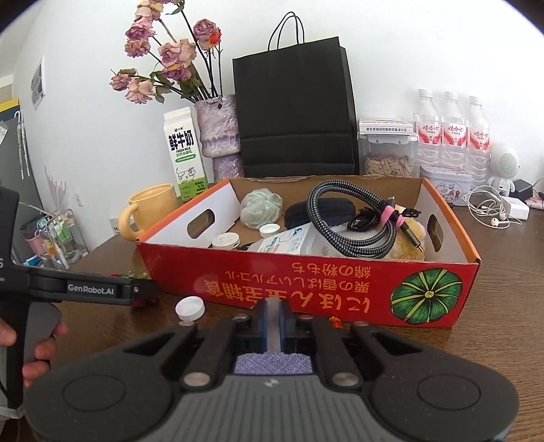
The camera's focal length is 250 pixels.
Which one is closer to the lens, the spot at pixel 160,157 or the spot at pixel 414,122, in this image?
Answer:
The spot at pixel 414,122.
Estimate the distance from the camera to the spot at pixel 227,68. Answer in inches. No need to be exact.
Answer:
Around 22 inches.
Guess how far the spot at pixel 282,244 is from the lens. Answer in inches. No need to be exact.
Answer:
Around 9 inches.
Estimate the true distance between the spot at pixel 376,49 and the spot at pixel 282,244. Answer in inches. No need to be exact.
Answer:
Around 21 inches.
What is the distance between the camera and the spot at pixel 270,56, in inches? No need to be exact.
Answer:
Around 17 inches.
Between the spot at pixel 227,68 and the spot at pixel 444,414, what's the distance, in inches? No need to be exact.
Answer:
Around 29 inches.
Please verify whether the lens is less than 1 inch from the spot at pixel 444,414. Answer yes or no.
Answer:
No.
what is distance of the spot at pixel 376,49 to the camera
Answer in inches. No need to be exact.
Answer:
Around 16 inches.
